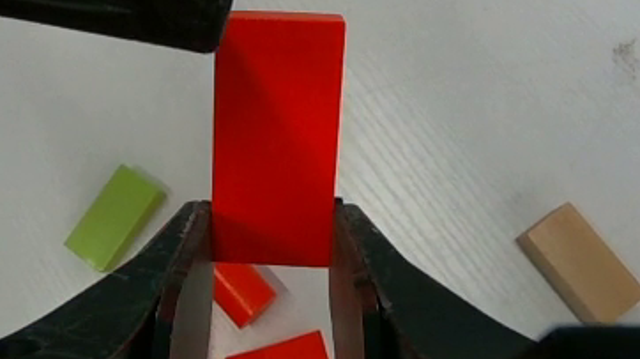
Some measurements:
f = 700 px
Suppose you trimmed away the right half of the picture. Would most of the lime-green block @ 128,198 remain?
Yes

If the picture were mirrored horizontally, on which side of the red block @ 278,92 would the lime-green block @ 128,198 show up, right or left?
Right

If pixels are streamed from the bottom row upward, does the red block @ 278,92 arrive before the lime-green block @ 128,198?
No

